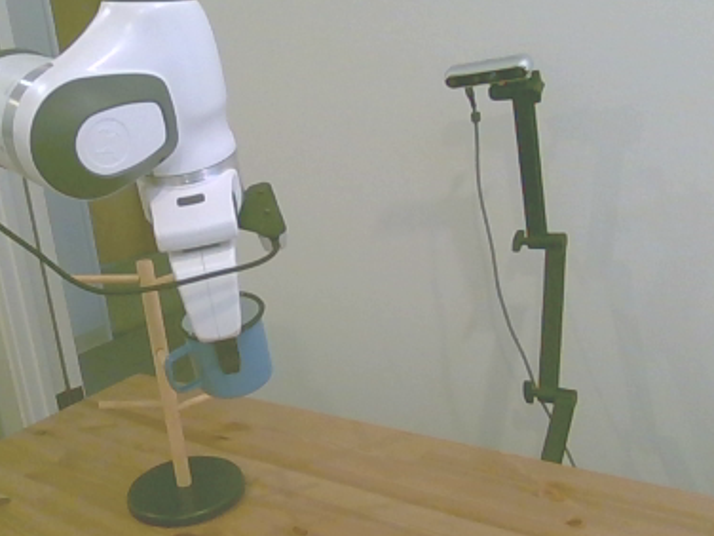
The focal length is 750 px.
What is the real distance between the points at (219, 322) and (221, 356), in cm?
13.1
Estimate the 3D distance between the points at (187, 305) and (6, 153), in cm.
17.2
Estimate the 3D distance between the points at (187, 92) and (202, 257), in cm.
12.3
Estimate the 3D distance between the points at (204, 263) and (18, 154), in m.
0.154
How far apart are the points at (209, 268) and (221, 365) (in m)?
0.173
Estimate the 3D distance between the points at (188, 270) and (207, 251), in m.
0.021
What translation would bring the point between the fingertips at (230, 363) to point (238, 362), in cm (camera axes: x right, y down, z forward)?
0.8, -0.3, -1.1
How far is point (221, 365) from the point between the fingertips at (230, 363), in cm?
1.4
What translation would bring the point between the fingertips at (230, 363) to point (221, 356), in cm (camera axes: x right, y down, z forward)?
-0.8, -0.9, -1.9
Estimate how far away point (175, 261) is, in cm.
57.1
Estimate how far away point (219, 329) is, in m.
0.587
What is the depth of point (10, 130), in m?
0.520
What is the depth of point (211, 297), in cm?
57.5
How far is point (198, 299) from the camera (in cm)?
57.5
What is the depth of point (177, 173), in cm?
58.1
